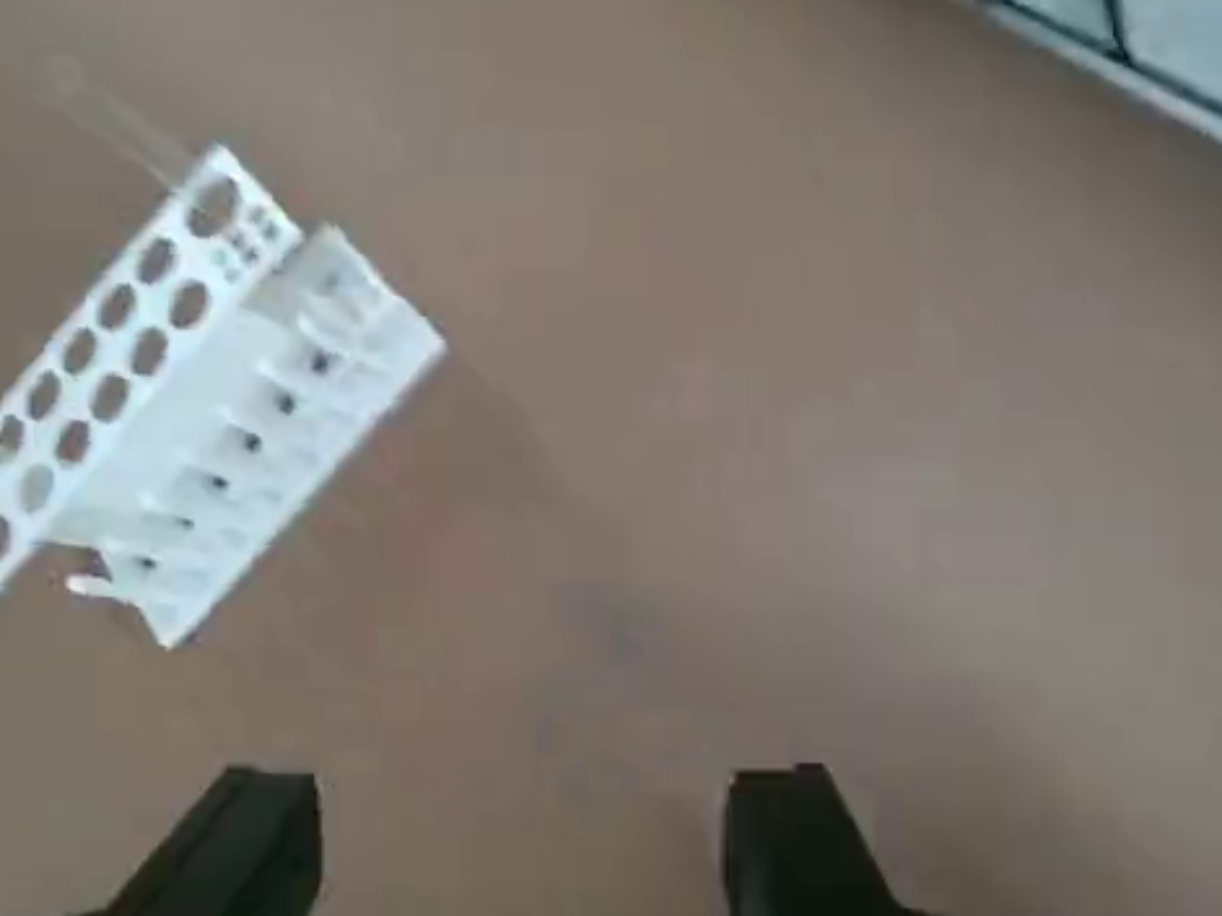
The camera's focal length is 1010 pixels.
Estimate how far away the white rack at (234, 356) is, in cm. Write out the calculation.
Actual size: about 20.6 cm
Edge pixels: (70, 544), (342, 233)
Apparent size = sqrt((342 - 70)^2 + (544 - 233)^2) = 413 px
Distance from the camera = focal length * actual size / apparent size = 1010 * 20.6 / 413 = 50.4 cm
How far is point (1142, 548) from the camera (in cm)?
36.7
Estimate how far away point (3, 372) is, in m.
0.622
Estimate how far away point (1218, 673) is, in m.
0.350
